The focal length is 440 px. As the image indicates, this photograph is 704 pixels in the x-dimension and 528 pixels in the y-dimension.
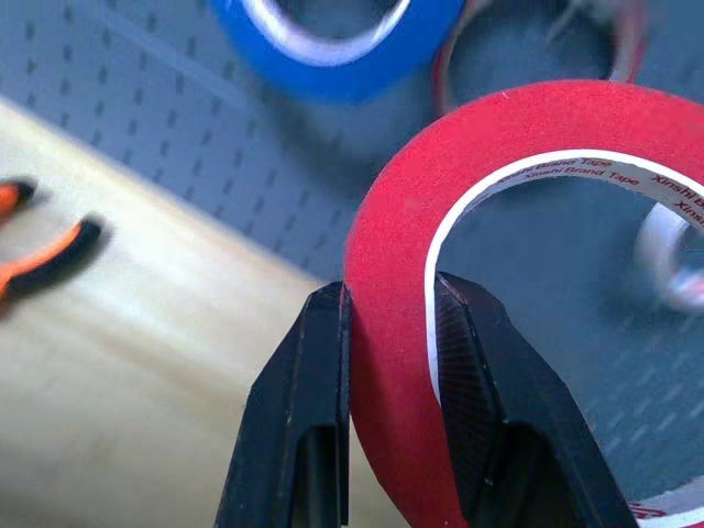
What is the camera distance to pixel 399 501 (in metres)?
0.081

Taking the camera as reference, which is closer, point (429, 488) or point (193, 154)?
point (429, 488)

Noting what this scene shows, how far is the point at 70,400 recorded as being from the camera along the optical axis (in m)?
0.205

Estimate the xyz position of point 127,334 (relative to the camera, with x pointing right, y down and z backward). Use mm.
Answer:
(-121, 40, -239)

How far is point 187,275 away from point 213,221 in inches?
2.09

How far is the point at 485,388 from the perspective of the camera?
0.063m

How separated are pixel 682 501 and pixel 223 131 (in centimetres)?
26.6

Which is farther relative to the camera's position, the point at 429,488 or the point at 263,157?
the point at 263,157

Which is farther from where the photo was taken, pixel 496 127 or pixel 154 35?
pixel 154 35

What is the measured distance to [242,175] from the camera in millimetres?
287

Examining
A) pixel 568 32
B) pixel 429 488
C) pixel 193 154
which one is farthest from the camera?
pixel 193 154

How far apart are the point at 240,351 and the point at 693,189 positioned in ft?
0.767

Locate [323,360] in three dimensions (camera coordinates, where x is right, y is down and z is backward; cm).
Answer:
(-0.3, 1.5, -6.7)

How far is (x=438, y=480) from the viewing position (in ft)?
0.269

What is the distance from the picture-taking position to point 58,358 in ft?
0.705

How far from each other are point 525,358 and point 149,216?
0.933ft

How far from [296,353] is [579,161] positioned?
78 millimetres

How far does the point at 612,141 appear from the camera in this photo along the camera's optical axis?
0.316 feet

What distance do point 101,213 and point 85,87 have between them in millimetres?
80

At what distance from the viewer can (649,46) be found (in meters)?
0.185

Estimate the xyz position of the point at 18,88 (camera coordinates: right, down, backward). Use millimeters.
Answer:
(-216, -115, -283)

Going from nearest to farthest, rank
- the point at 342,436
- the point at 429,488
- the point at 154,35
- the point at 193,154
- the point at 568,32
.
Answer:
the point at 342,436, the point at 429,488, the point at 568,32, the point at 154,35, the point at 193,154

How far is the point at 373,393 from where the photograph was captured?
0.283 feet
